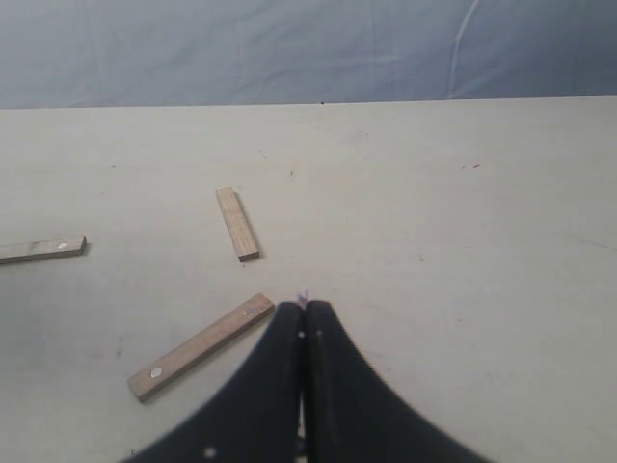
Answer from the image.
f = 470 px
What's the distance from my viewpoint to the loose stick located at (201, 347)?
[a] 81.9 centimeters
[b] 33.0 centimeters
[c] 52.0 centimeters
b
In terms of distance to the camera, which is greater: the surface at (490, 378) or the surface at (267, 317)?
[a] the surface at (267, 317)
[b] the surface at (490, 378)
a
how far away is the surface at (609, 334) from the camera in this shot
[a] 57.9 centimeters
[b] 32.9 centimeters
b
Quick one: depth of the surface at (376, 120)?
[a] 132.8 centimeters
[b] 61.7 centimeters
b
What's the camera depth reading for the surface at (218, 75)?
[a] 38.9 centimeters
[b] 82.4 centimeters
[c] 174.9 centimeters
b
What's the distance to the surface at (490, 133) from the camera position?
[a] 56.9 centimeters
[b] 118.1 centimeters
[c] 81.9 centimeters
a
please estimate depth for the surface at (150, 331)
[a] 17.5 centimeters
[b] 35.2 centimeters
b
